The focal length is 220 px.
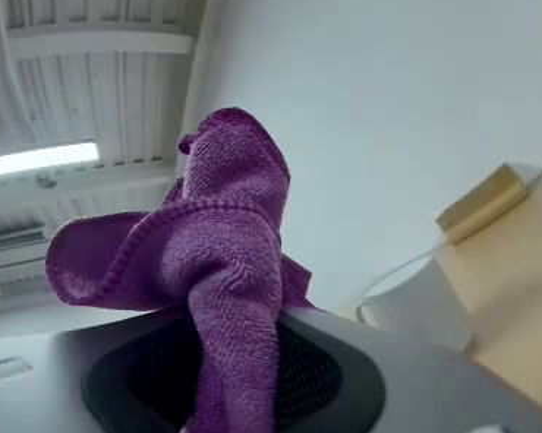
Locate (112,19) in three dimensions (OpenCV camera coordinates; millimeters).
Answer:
(-1102, -1398, 988)

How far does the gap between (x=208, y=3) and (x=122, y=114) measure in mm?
1319

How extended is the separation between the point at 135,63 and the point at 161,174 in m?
1.330

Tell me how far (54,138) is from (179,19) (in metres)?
1.597

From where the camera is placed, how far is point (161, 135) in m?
2.191

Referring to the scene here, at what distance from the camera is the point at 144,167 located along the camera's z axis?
2.378 m

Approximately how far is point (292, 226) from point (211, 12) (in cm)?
145.4

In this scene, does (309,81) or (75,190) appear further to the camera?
(75,190)

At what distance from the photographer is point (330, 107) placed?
807mm

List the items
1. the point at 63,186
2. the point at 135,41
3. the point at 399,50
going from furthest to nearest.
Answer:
the point at 63,186, the point at 135,41, the point at 399,50

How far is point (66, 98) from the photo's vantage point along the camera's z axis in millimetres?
1258

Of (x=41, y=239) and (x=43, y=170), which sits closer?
(x=43, y=170)

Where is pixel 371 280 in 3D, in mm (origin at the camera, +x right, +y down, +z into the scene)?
(394, 252, 844)

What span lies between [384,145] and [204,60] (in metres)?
1.413

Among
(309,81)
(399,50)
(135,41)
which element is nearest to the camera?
(399,50)

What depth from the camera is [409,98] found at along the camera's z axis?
576 mm

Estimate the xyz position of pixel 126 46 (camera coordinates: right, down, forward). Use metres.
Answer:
(-0.942, -1.135, 1.049)

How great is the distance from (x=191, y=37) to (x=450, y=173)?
1722 millimetres

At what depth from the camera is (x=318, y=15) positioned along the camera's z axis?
68.6cm

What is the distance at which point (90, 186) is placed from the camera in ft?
6.535

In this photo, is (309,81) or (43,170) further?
(43,170)

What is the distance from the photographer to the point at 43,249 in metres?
2.269

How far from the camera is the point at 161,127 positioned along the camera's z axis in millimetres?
2100
